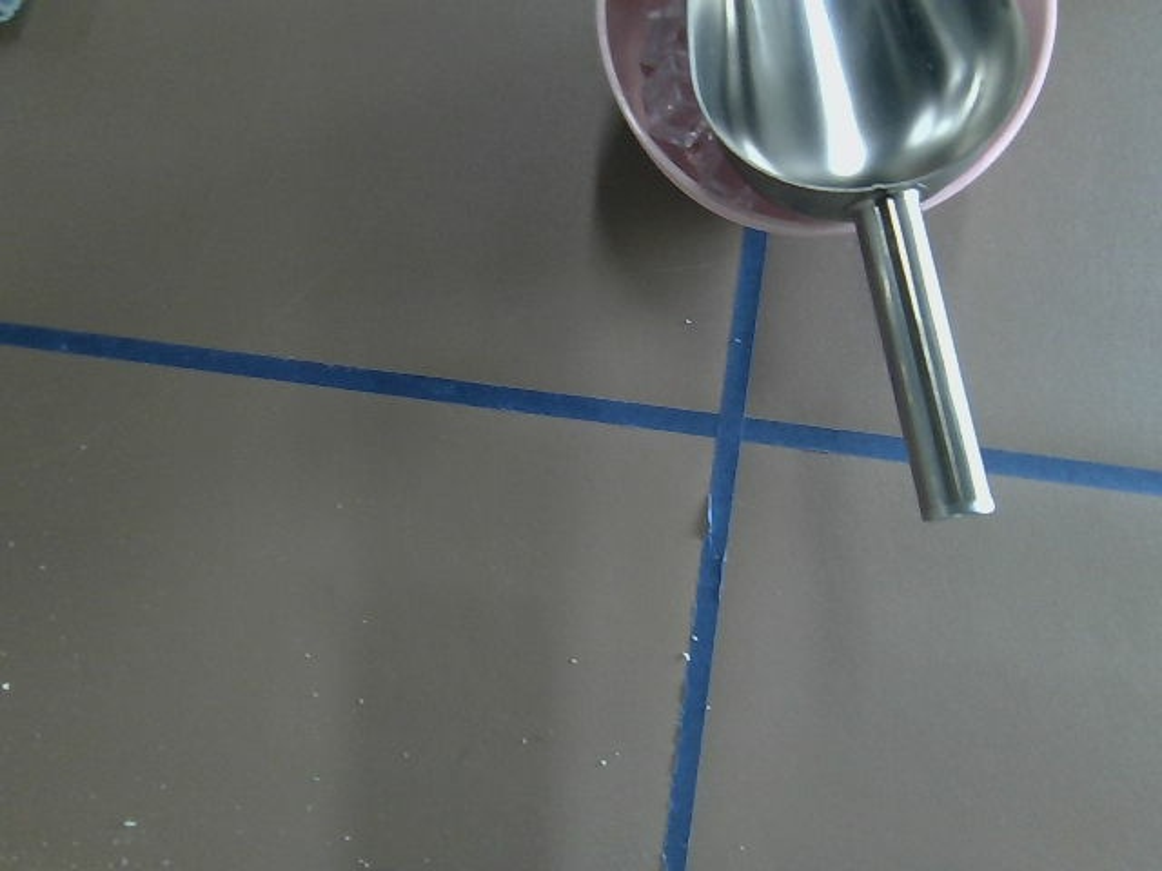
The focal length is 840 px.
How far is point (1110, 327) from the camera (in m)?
0.34
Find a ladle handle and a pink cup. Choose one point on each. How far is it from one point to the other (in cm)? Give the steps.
Ladle handle: at (946, 461), depth ~ 23.1 cm
Pink cup: at (614, 35), depth ~ 29.3 cm
Gap across the image ~ 17.2 cm
Depth gap = 29.3 - 23.1 = 6.2 cm
Straight-line distance = sqrt(gap across the image**2 + depth gap**2) = sqrt(17.2**2 + 6.2**2) = 18.3 cm
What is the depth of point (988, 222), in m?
0.34
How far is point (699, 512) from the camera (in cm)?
34.6
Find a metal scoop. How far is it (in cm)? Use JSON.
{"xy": [854, 107], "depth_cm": 26.1}
